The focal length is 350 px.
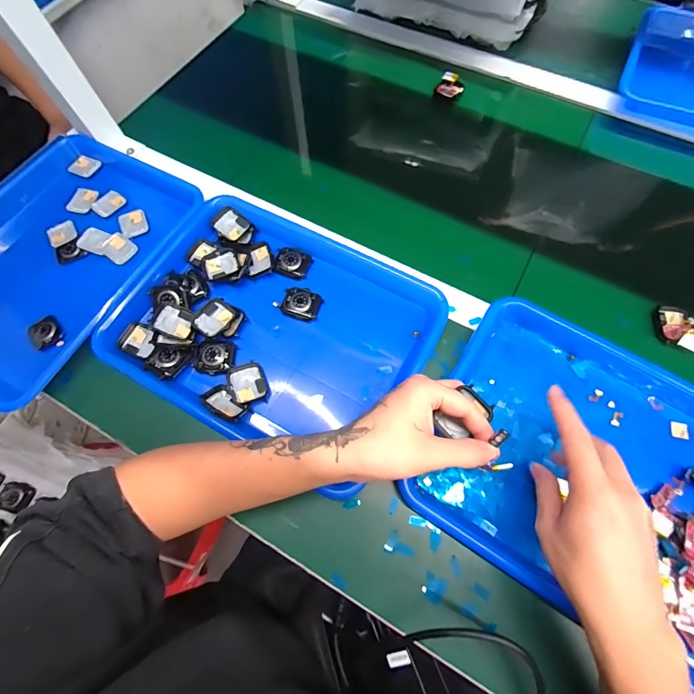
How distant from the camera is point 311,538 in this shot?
33.2cm

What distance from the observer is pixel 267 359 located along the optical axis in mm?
389

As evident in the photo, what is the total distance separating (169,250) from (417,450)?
36.6 cm

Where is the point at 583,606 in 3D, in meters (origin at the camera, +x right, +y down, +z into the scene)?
(0.160, 0.176, 0.235)

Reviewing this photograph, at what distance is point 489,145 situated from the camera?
70.2cm

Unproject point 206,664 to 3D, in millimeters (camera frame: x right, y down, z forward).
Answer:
(-118, 266, 290)

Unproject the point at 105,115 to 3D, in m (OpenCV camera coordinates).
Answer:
(-0.334, -0.321, 0.480)

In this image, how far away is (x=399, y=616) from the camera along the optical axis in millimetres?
310

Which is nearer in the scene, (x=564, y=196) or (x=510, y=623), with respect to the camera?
(x=510, y=623)

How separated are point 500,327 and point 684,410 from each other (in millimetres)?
202

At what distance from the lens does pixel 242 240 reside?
0.431 meters

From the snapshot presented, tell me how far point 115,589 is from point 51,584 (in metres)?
0.043

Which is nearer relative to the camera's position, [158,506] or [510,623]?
[158,506]

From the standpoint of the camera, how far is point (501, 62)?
57.2 centimetres

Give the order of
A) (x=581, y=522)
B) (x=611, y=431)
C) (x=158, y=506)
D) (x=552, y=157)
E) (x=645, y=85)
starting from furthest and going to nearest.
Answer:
(x=552, y=157)
(x=645, y=85)
(x=611, y=431)
(x=158, y=506)
(x=581, y=522)

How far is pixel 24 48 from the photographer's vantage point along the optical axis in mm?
382

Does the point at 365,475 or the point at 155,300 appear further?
the point at 155,300

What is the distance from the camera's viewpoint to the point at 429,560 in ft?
1.064

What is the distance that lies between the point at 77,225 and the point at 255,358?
12.27 inches

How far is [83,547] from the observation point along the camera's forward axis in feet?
0.815

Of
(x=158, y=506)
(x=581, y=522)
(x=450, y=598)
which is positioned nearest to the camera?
(x=581, y=522)

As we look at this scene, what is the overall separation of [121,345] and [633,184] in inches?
36.96

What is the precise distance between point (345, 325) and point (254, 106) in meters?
0.575
